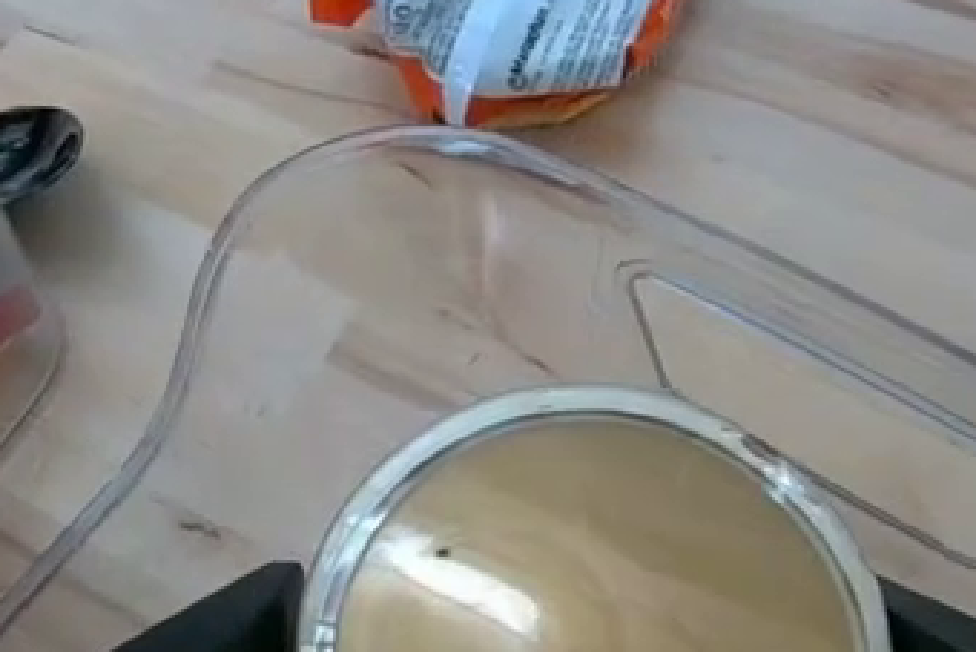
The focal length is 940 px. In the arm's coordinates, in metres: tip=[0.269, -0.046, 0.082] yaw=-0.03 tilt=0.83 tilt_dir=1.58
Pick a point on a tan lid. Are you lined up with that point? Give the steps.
Tan lid: pixel (589, 644)
Where the gripper would land if it went straight down: (577, 608)
Error right in the image: about 0.000 m
Error up in the image: about -0.010 m
Image right, in the arm's axes = (cos(yaw), sin(yaw)) = (cos(-0.03), sin(-0.03)) = (1.000, -0.030)
Image up, in the arm's axes = (-sin(yaw), cos(yaw)) = (0.030, 1.000)
Move = error right * image right + error up * image up = 0.000 * (1.000, -0.030) + (-0.010) * (0.030, 1.000) = (0.000, -0.010) m
New position = tip + move = (0.269, -0.046) + (0.000, -0.010) = (0.269, -0.056) m
Distance to move = sqrt(0.000^2 + (-0.010)^2) = 0.010 m
Lined up (within 0.02 m)? 0.010 < 0.02, so yes
